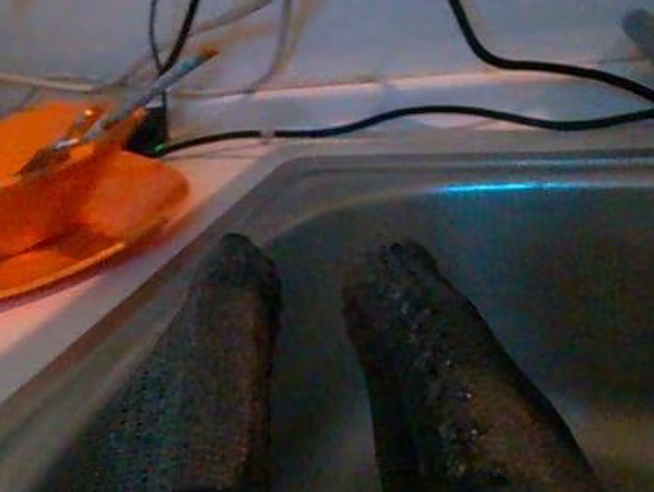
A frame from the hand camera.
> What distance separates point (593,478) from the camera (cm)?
Depth: 6.3 centimeters.
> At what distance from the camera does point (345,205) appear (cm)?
The camera is 37.6 centimeters from point (345,205).
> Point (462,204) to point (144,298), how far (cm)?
Just about 18.9 centimeters.
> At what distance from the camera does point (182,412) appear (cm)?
Its depth is about 6.2 centimeters.
